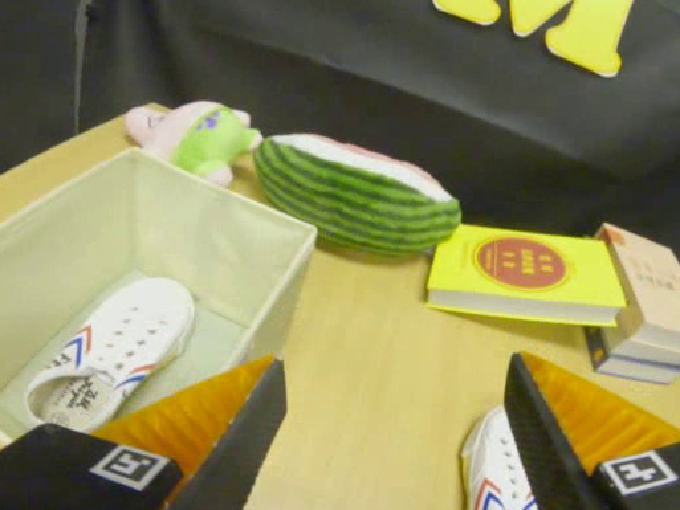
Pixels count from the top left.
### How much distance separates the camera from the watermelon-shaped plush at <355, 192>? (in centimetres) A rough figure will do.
51

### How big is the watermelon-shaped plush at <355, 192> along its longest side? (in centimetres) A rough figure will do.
29

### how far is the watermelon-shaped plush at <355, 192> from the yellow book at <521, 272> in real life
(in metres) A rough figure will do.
0.25

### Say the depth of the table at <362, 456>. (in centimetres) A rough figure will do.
31

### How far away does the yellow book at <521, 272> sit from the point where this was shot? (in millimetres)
543

